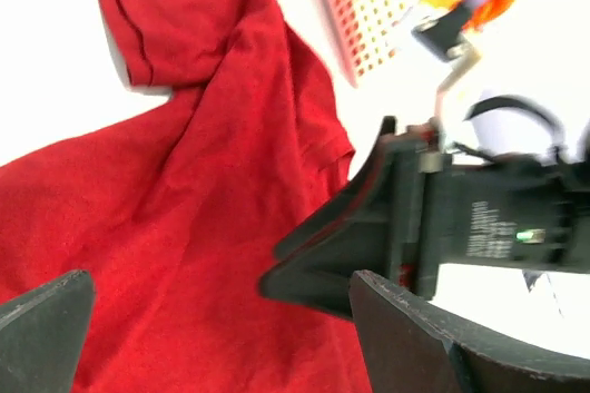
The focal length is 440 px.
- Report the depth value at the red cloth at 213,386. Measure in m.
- 0.306 m
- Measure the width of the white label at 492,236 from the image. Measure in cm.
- 2.1 cm
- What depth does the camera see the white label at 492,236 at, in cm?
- 22.0 cm
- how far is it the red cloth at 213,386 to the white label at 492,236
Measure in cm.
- 20.1 cm
